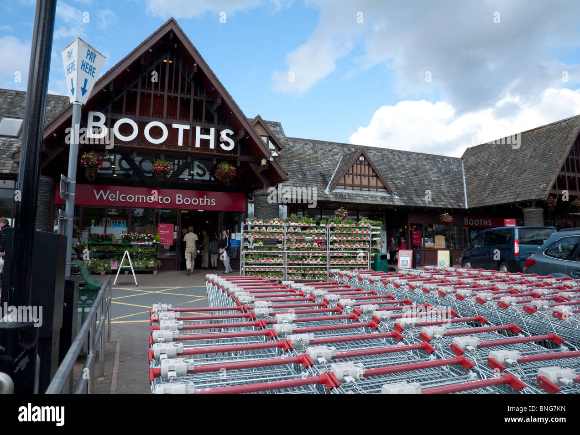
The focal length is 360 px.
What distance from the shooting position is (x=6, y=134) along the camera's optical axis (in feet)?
48.8

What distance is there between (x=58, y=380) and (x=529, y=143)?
82.5 feet

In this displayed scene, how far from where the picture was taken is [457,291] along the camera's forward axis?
388 centimetres

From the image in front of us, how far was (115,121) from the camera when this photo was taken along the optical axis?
1265 centimetres

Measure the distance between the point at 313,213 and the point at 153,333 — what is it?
16554 mm

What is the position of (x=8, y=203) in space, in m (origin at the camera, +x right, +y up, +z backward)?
(-10.96, 0.54, -14.09)

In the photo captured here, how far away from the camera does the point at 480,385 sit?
1.77m

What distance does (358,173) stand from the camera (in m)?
19.2

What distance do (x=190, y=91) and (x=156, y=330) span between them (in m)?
12.8

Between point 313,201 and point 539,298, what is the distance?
1406 cm

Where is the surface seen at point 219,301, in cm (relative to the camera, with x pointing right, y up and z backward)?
(-91, -109, -466)

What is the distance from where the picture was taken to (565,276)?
539 cm

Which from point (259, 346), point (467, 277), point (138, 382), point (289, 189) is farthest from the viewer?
point (289, 189)

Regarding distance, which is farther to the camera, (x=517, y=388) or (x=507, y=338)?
(x=507, y=338)

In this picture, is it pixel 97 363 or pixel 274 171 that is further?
pixel 274 171

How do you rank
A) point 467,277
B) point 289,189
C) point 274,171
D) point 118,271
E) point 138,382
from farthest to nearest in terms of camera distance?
1. point 289,189
2. point 274,171
3. point 118,271
4. point 467,277
5. point 138,382

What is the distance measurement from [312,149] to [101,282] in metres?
17.3

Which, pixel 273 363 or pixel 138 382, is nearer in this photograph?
pixel 273 363

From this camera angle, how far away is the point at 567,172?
18822mm

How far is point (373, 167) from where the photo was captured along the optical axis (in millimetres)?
19505

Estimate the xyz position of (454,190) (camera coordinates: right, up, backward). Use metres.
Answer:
(10.17, 1.69, -22.16)

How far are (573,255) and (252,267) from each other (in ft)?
25.6

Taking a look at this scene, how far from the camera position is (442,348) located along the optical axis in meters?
2.35
